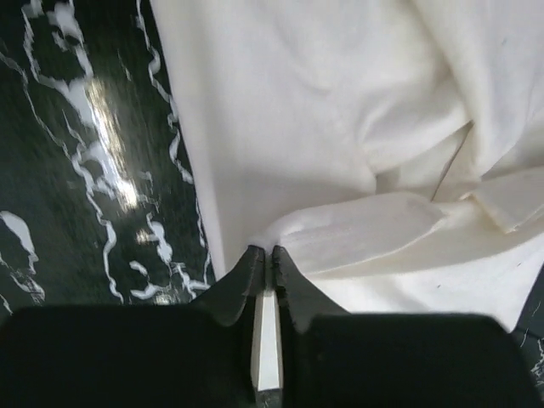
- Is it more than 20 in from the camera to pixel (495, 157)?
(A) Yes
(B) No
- B
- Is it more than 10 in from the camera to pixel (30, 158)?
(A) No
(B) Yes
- A
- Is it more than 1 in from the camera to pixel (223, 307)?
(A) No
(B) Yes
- B
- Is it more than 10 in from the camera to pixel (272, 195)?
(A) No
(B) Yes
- A
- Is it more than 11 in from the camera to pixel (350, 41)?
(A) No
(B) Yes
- A
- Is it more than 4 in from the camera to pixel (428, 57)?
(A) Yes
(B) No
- A
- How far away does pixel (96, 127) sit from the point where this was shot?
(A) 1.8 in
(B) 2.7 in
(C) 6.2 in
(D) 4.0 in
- C
